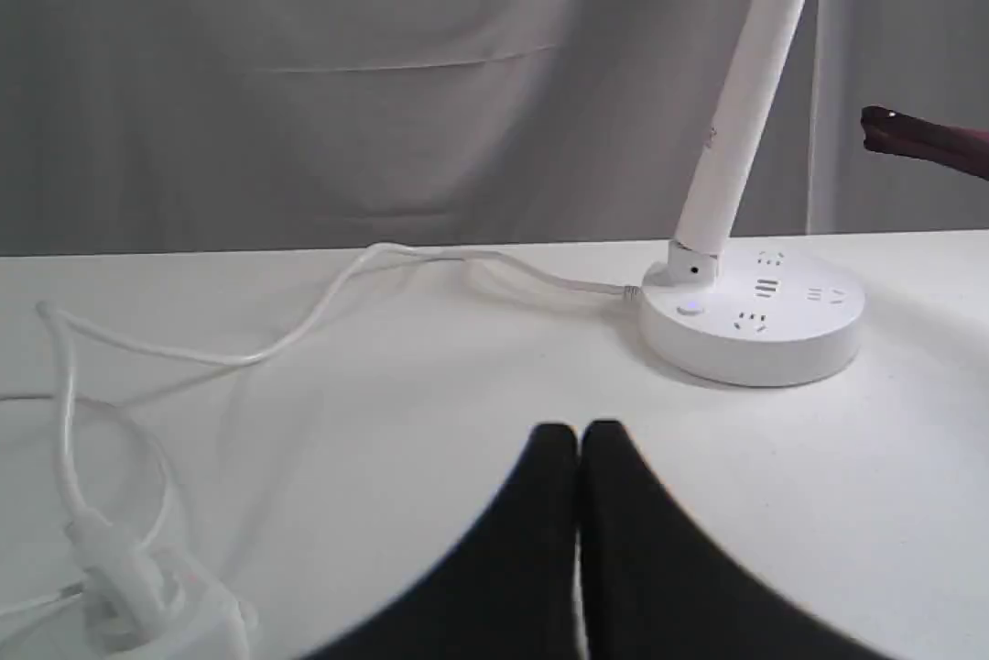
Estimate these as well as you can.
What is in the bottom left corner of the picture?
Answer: It is a white power strip with a plug in it.
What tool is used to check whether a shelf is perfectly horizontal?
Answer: A spirit level
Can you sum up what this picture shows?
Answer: A robot gripper's dark fingers point over a white table with a round white base with sockets and an upright pole, a white cable, a plugged-in power strip and a dark reddish object at the right, with a grey curtain behind.
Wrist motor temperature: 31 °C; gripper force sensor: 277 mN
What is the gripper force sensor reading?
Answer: The gripper force sensor reads 277 mN.
3.7 inches forward along the gripper axis — would that still leave it short of the white plug block located at (129, 586)? Reply YES or NO.
Answer: YES
What move in the plane perpendicular to the gripper's axis makes the tool tip face the white plug block located at (129, 586) head-on, in inches? Digits only. Positive means right and up.
Answer: (-6.5, -5.7)
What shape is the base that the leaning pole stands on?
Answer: It is round, like a thick disc.
